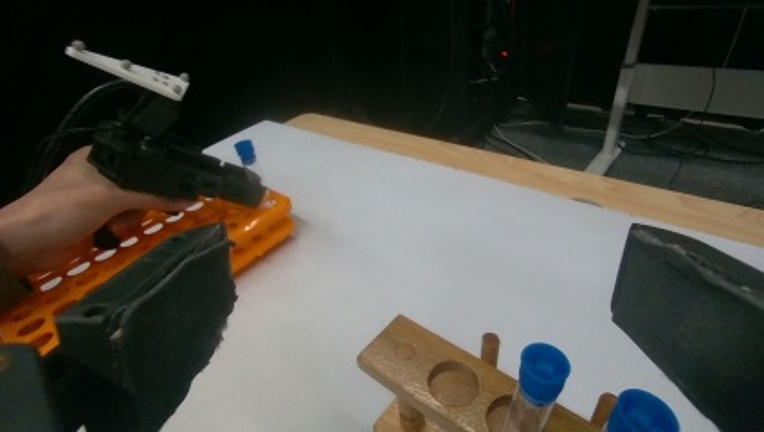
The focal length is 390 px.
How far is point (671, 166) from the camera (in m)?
1.54
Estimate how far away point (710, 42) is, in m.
1.49
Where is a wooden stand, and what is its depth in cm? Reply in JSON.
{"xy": [453, 389], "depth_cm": 17.9}
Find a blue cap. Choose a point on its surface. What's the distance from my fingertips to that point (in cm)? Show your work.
Where the fingertips would meet: pixel (412, 238), depth ≈ 11.2 cm
Blue cap: pixel (545, 364), depth ≈ 13.7 cm
Forward = object depth − fingertip depth = 13.7 − 11.2 = 2.5 cm
Right of the fingertips ≈ 4.9 cm
Down from the fingertips ≈ 4.6 cm
Distance = √(forward² + right² + down²) = √(2.5² + 4.9² + 4.6²) = 7.2 cm
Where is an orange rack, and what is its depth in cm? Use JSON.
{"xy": [262, 227], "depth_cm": 37.8}
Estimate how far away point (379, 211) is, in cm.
44.3
